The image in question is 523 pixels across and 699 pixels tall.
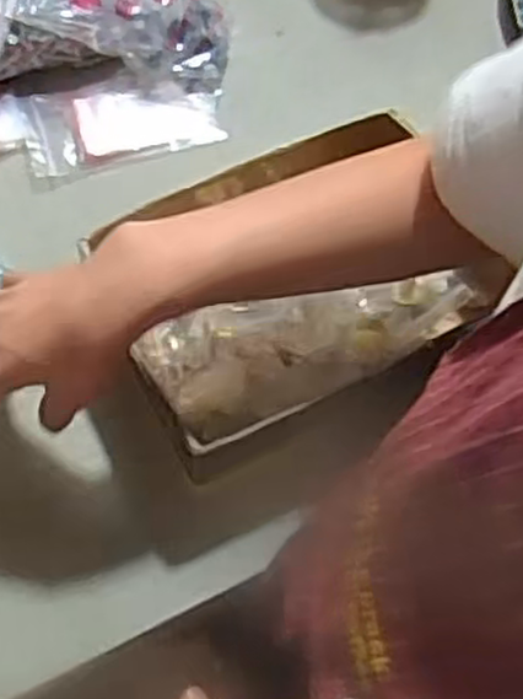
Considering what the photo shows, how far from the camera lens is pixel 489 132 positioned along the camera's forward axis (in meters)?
0.414

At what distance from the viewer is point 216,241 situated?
0.471 metres

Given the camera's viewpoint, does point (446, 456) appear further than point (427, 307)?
No

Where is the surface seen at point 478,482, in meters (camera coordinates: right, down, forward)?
(0.069, 0.041, 0.305)

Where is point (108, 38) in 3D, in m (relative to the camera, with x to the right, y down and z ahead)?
(-0.123, -0.252, 0.705)

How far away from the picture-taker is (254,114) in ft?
2.419

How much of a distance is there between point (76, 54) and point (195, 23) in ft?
0.339

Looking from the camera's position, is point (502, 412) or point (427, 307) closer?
point (502, 412)

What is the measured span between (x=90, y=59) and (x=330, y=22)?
21.7 centimetres

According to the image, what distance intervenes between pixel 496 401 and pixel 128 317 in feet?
0.679

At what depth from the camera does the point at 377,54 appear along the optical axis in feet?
2.552

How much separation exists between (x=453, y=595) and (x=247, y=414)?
0.847ft

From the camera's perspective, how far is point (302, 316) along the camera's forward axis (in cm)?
57.2

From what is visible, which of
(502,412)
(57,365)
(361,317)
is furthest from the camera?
(361,317)

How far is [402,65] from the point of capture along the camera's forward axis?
2.543ft

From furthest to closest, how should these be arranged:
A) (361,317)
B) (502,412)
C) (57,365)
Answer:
1. (361,317)
2. (57,365)
3. (502,412)

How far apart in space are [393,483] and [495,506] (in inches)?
2.32

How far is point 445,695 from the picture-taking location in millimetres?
334

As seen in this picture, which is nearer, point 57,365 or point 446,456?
point 446,456

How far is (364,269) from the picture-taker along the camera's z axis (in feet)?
1.678

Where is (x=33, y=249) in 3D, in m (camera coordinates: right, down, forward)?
(-0.180, -0.079, 0.702)

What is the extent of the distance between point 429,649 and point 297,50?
562 millimetres

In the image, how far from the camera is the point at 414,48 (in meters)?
0.783
